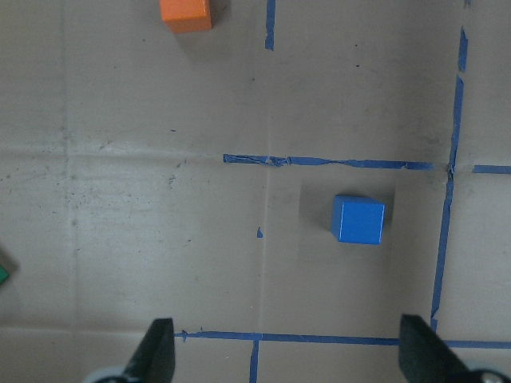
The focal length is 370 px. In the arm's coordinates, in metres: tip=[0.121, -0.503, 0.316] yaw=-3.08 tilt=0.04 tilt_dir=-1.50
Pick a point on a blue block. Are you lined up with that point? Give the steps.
Blue block: pixel (357, 217)
Spot straight below the gripper: (267, 219)
Error right in the image ~ 0.103 m
Error up in the image ~ 0.008 m
Image right, in the arm's axes = (cos(yaw), sin(yaw)) = (cos(-3.08), sin(-3.08)) = (-0.998, -0.062)
Image up, in the arm's axes = (-sin(yaw), cos(yaw)) = (0.062, -0.998)
Move = error right * image right + error up * image up = 0.103 * (-0.998, -0.062) + 0.008 * (0.062, -0.998) = (-0.102, -0.014) m
Goal = tip + move = (0.121, -0.503) + (-0.102, -0.014) = (0.019, -0.517) m
Distance to move = sqrt((-0.102)**2 + (-0.014)**2) = 0.103 m
Lined up (within 0.02 m)? 0.103 >= 0.02, so no
